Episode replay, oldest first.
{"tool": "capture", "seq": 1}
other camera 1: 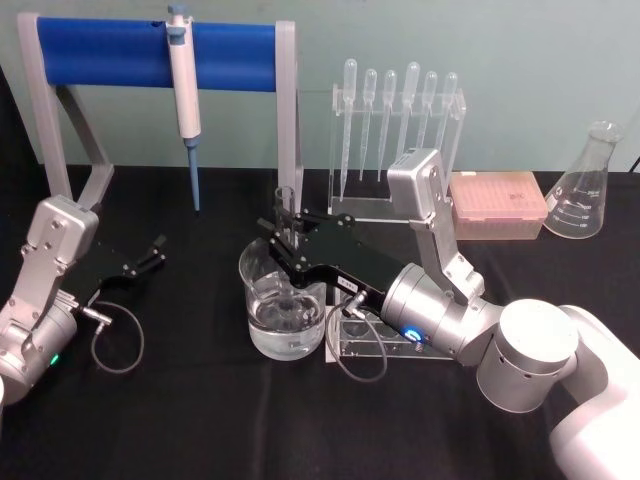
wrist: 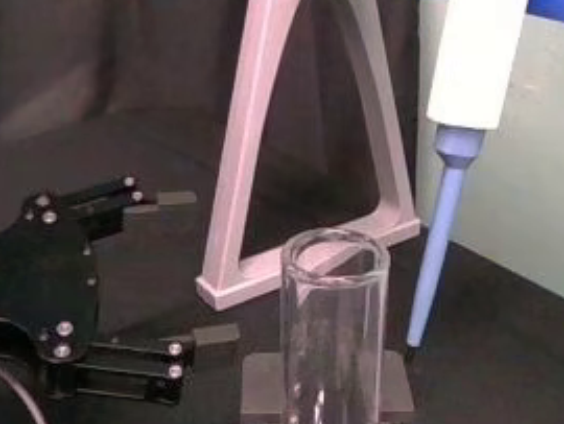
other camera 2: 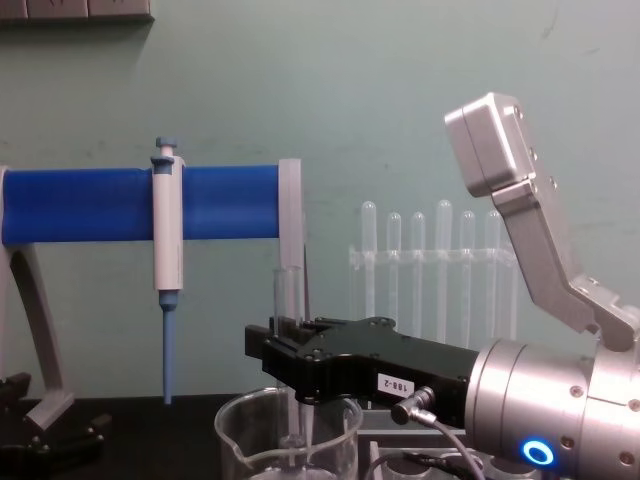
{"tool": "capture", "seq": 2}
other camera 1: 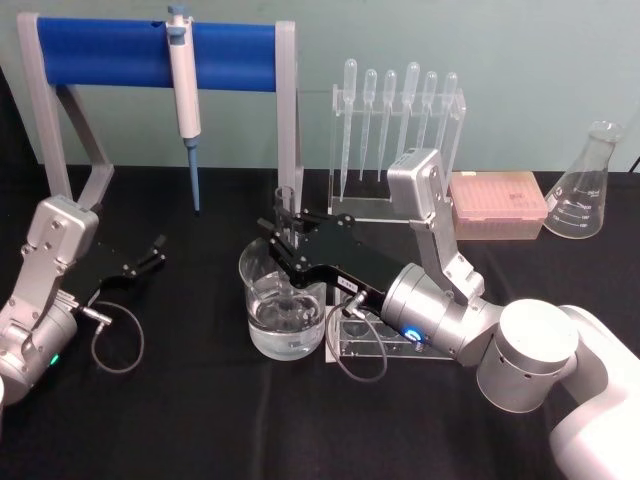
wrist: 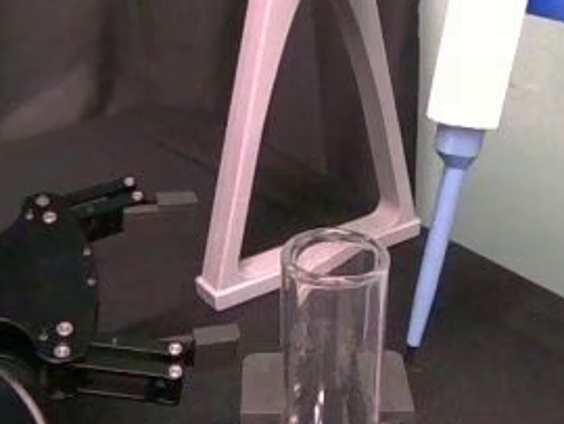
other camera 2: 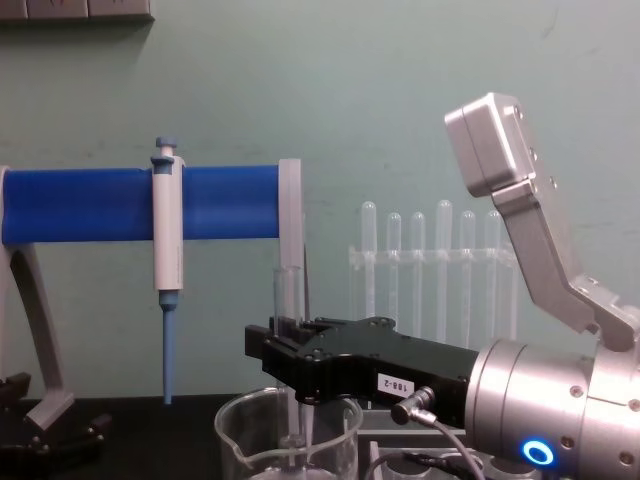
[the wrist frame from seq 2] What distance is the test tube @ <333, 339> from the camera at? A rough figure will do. Roughly 14cm.
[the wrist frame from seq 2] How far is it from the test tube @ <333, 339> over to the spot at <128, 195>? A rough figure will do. Roughly 26cm.
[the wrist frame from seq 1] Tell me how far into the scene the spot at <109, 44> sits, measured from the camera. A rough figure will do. Roughly 78cm.
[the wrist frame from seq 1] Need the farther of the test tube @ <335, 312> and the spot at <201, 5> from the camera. The spot at <201, 5>.
